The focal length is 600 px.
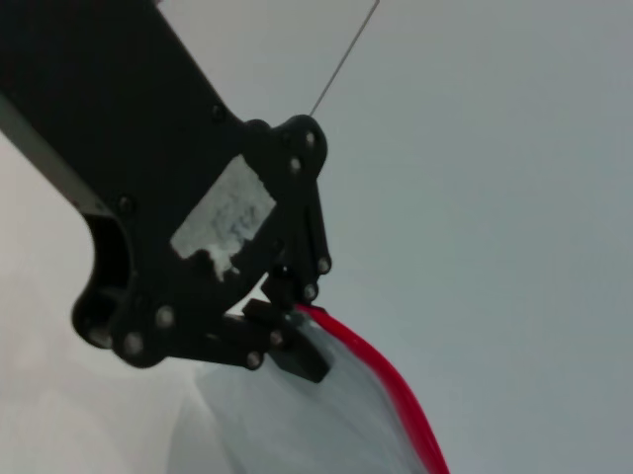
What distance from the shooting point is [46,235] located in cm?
37.8

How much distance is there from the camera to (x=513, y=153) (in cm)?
37.5

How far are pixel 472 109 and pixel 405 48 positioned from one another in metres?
0.078

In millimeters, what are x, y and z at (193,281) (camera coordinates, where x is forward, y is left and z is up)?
(139, 30, -10)

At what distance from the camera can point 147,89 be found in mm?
120

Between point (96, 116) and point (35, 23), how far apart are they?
19 millimetres

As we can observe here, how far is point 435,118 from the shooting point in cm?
41.5

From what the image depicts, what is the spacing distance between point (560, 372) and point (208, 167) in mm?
266

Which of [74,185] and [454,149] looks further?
[454,149]

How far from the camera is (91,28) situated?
109 millimetres

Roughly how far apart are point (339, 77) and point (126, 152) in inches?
14.76

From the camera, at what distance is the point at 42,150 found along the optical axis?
0.112m

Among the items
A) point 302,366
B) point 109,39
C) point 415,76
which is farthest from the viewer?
point 415,76

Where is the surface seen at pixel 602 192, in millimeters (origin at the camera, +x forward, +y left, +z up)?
(337, -156, 26)

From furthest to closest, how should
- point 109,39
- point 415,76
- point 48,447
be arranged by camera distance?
point 415,76
point 48,447
point 109,39

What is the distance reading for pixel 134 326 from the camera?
12.9cm

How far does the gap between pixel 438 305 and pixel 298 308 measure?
221mm

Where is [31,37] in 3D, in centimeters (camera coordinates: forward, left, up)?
(10.2, 4.9, 3.4)

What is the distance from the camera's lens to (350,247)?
16.84 inches

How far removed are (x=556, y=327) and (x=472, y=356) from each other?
0.051 meters

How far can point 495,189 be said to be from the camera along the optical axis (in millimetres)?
379

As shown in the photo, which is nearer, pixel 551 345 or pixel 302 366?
pixel 302 366

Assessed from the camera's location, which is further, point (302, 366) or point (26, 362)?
point (26, 362)
